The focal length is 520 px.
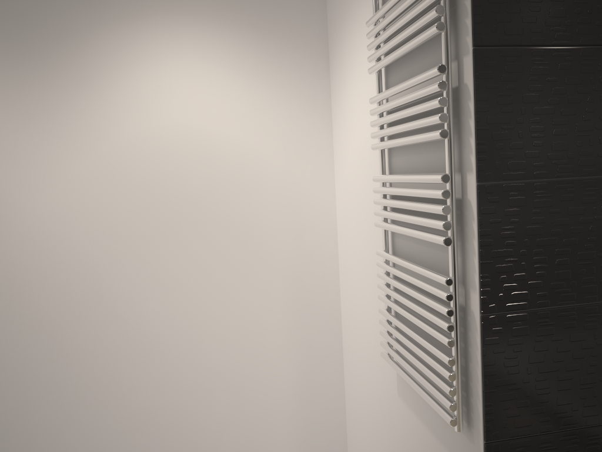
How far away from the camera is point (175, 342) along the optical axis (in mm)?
2170

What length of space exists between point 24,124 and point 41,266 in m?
0.56

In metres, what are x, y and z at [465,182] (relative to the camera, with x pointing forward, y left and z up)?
(1.13, -0.36, 0.06)

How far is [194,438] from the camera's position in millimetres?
2206

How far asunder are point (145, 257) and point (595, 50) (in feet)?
5.60

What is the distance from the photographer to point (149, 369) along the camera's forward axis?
84.9 inches

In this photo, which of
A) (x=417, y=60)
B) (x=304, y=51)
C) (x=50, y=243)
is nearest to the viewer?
(x=417, y=60)

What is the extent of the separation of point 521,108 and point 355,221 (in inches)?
37.7

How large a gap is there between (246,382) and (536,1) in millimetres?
1795

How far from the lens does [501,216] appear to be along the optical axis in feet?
3.61

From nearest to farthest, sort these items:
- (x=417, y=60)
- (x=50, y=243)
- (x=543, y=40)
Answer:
1. (x=543, y=40)
2. (x=417, y=60)
3. (x=50, y=243)

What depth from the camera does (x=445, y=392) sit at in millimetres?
1182

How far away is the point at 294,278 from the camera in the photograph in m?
2.25

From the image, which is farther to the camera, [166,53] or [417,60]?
[166,53]

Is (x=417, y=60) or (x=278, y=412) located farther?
(x=278, y=412)

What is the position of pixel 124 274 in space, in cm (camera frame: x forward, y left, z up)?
(212, 72, -27)

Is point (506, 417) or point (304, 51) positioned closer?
point (506, 417)

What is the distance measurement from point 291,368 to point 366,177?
960 millimetres

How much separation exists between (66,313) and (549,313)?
1.77 meters

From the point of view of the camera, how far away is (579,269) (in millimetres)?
1143

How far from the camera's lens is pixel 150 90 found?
2.09 meters

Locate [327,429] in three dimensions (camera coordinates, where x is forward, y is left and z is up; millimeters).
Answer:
(2315, -119, -978)

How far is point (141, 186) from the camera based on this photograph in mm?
2108
